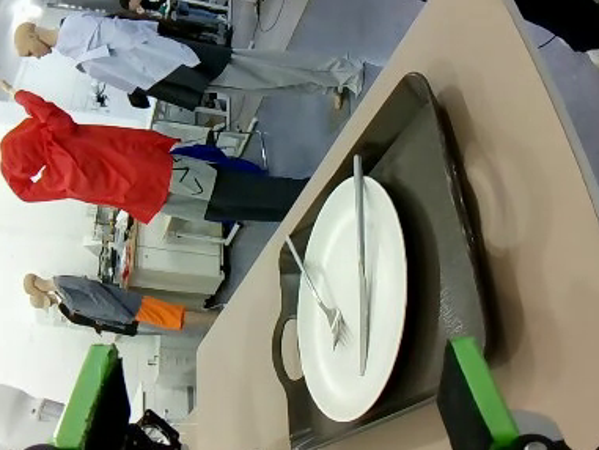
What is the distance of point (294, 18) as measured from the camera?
147.69 inches

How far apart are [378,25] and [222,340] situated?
188.7 cm

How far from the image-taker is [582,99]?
1.402 m

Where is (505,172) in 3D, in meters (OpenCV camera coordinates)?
(0.158, -0.040, 0.416)

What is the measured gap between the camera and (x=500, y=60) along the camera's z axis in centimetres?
43.2

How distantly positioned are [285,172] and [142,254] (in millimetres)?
1625

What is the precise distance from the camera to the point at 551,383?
34.0 centimetres

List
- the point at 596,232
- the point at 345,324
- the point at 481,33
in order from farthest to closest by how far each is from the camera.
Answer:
the point at 345,324 → the point at 481,33 → the point at 596,232

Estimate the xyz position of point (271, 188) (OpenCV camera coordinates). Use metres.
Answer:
(-0.142, -0.185, 2.852)

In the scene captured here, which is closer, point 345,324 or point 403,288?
point 403,288

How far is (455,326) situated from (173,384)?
5.154m

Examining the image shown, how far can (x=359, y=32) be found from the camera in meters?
2.749

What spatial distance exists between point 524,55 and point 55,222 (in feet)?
19.006

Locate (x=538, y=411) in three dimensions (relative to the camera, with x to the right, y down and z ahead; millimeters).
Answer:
(151, 119, 327)

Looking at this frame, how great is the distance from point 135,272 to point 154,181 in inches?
84.50

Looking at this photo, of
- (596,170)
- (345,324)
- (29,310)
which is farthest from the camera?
(29,310)

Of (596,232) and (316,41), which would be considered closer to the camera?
(596,232)

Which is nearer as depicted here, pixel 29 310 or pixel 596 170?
pixel 596 170

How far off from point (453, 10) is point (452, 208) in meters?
0.195

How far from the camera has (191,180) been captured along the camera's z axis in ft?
8.875

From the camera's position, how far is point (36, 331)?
198.66 inches

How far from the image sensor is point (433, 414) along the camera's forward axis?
0.457 m

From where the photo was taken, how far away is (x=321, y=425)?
643 millimetres
